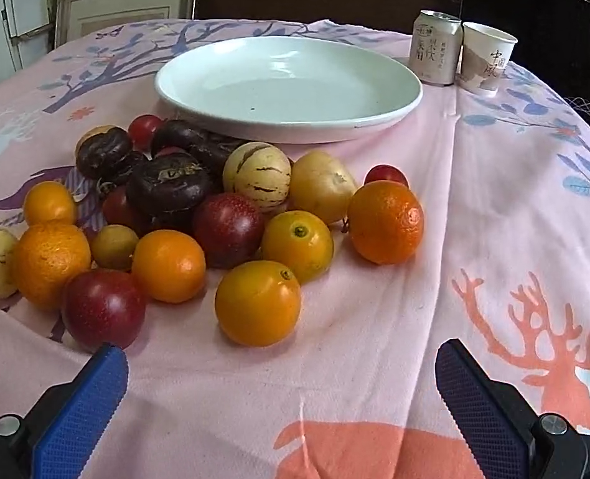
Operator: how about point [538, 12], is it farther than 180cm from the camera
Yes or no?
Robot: no
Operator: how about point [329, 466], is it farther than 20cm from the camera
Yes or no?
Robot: no
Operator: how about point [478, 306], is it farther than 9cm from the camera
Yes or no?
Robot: yes
